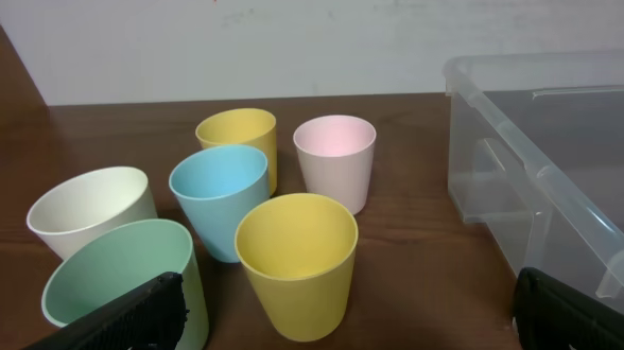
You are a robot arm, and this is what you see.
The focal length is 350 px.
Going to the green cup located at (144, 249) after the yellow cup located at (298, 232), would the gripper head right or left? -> left
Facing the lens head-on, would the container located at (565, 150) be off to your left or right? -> left
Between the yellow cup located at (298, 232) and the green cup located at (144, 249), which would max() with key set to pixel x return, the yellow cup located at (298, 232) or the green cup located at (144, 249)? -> the yellow cup
